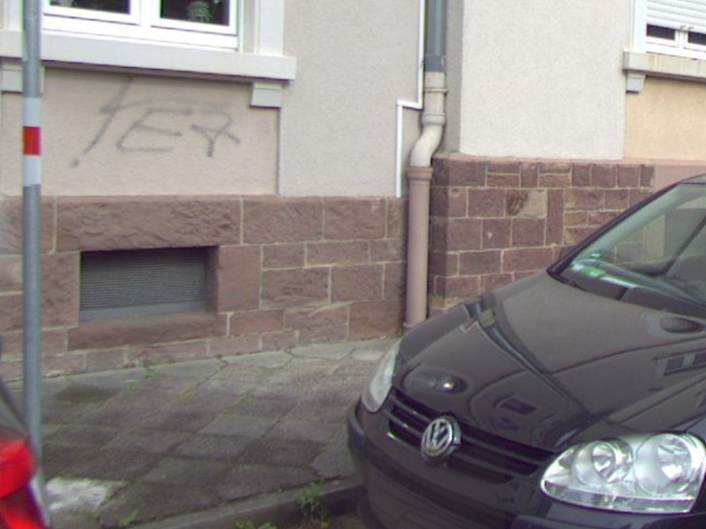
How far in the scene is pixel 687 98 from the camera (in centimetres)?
773

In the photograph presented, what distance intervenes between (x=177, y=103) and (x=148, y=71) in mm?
250

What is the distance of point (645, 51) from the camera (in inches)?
284

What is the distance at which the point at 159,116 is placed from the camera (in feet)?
18.6

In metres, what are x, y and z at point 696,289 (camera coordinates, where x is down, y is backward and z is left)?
(0.13, -4.59, -1.72)

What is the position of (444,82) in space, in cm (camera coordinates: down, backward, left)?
(-121, -650, -63)

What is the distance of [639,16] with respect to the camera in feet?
23.7

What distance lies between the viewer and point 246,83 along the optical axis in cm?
594

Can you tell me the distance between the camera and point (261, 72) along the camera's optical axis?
584cm

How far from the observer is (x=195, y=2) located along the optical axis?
594cm

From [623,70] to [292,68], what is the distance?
2812 millimetres

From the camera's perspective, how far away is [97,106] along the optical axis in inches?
217

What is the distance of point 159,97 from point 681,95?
4396 mm

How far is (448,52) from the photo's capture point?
6.50 metres

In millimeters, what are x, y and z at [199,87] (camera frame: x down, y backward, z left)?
(-1026, -5807, 900)

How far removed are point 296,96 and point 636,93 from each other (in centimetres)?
297

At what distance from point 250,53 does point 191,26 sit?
40 cm

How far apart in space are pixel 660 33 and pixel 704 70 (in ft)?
1.61
